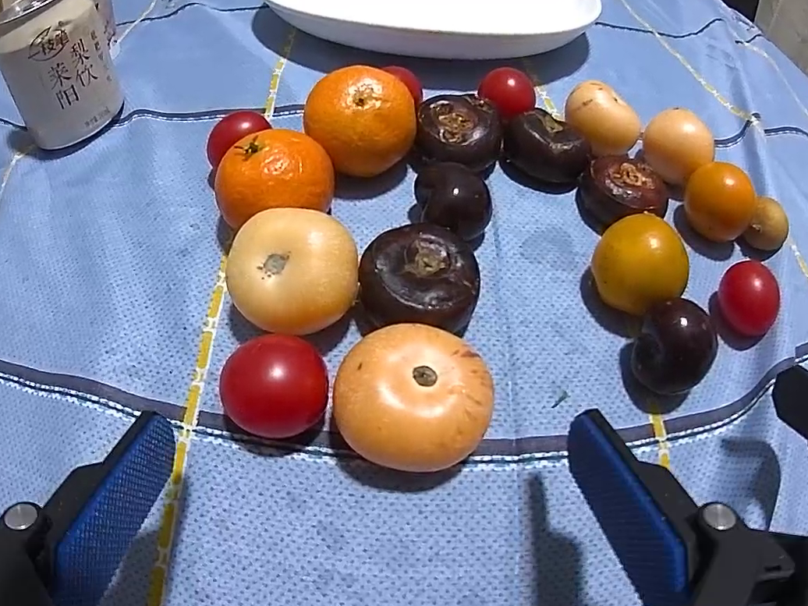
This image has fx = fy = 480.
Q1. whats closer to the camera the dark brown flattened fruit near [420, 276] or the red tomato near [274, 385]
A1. The red tomato is nearer the lens.

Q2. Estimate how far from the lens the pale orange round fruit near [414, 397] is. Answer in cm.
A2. I'd estimate 11.8 centimeters.

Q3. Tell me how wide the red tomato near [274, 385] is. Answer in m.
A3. Around 0.031 meters across.

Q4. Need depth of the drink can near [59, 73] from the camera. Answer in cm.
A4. It's about 19.7 centimeters away.

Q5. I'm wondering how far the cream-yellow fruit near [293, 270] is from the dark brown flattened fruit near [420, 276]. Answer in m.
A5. Straight line: 0.040 meters.

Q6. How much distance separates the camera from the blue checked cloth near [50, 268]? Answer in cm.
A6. Its depth is about 18.1 centimeters.

